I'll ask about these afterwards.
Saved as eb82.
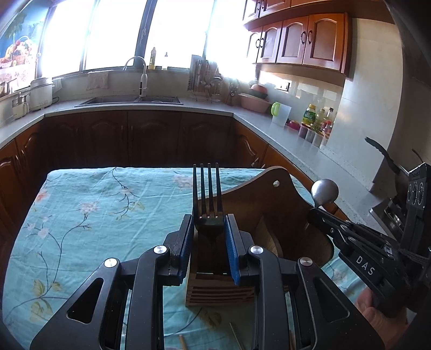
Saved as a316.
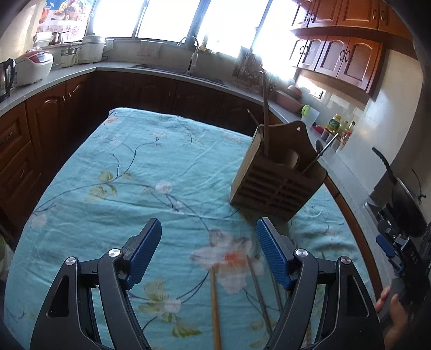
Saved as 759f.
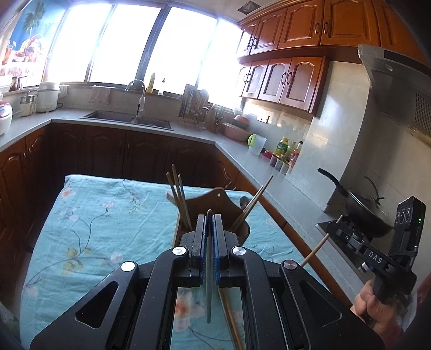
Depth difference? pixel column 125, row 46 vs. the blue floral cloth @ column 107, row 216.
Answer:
Roughly 86.9 cm.
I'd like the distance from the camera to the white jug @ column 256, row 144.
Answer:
Roughly 133.6 cm.
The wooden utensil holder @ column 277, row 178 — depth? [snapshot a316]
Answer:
Roughly 26.2 cm.
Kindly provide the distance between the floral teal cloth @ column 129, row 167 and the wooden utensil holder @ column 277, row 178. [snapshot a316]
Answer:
Roughly 27.5 cm.
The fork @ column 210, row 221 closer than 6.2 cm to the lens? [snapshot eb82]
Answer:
No.
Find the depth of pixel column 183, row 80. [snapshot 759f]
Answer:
Roughly 167.3 cm.
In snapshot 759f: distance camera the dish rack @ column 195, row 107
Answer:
Roughly 152.2 cm.
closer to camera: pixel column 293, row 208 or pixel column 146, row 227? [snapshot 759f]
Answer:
Pixel column 146, row 227.
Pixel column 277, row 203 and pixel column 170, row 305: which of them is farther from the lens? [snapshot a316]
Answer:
Pixel column 277, row 203.
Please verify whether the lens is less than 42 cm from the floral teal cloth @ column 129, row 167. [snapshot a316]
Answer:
Yes.
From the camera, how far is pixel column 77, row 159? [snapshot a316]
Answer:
Roughly 26.6 cm.
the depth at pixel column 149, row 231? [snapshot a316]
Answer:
Roughly 9.4 cm.
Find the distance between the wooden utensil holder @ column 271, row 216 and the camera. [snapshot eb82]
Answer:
Roughly 15.9 cm.
